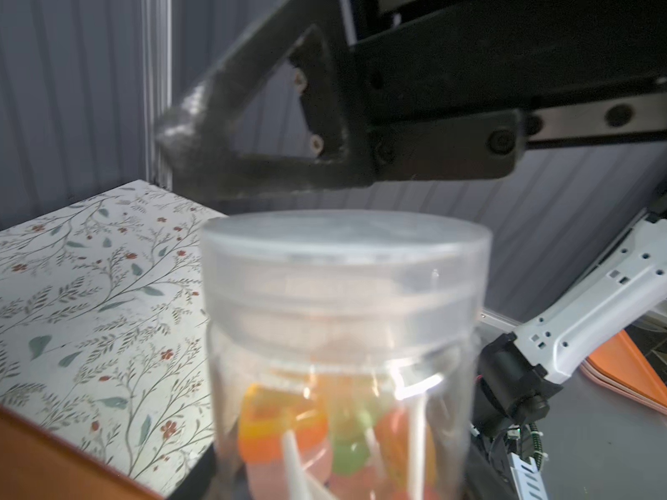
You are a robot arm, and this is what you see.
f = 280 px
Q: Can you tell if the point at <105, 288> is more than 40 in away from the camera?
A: no
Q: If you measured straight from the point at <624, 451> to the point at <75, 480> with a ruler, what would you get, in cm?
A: They're about 77.8 cm apart.
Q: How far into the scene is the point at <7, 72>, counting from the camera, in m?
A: About 0.383 m.
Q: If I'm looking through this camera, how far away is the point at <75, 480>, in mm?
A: It's 251 mm away.
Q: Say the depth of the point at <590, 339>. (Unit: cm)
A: Estimated at 30.8 cm.
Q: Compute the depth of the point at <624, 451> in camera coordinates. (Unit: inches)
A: Its depth is about 18.8 in.
